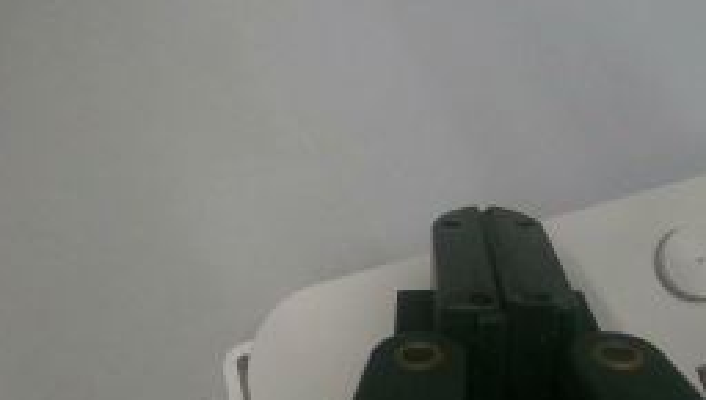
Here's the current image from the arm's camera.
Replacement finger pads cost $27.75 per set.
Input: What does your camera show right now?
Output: My dark gripper, with its fingers together, is in front of a white object with a rounded corner, against a plain grey surface.
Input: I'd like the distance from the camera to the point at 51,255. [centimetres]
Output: 16.3 cm
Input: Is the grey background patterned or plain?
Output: It looks plain, with no clear pattern.
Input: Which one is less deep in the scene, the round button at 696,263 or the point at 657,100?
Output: The round button at 696,263
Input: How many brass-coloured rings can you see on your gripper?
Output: I can see two brass-coloured rings.
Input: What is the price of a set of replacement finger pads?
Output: $27.75 per set
